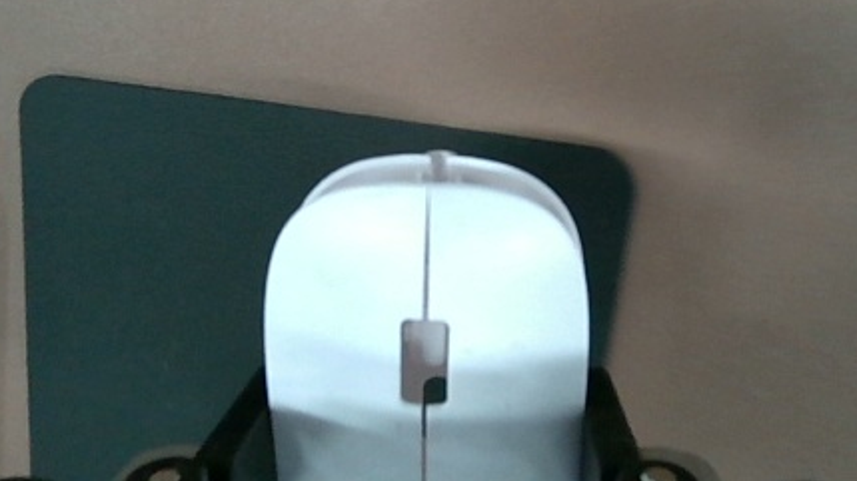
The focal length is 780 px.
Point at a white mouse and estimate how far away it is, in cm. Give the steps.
Position in the image: (426, 300)
Endpoints: (268, 381), (584, 381)
Apparent span = 584 - 268 = 316 px
Actual span ≈ 5.5 cm
Distance from the camera = focal length * actual span / apparent span = 780 * 5.5 / 316 = 13.6 cm
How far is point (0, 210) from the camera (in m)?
0.212
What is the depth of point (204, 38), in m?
0.195
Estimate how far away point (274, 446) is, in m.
0.144
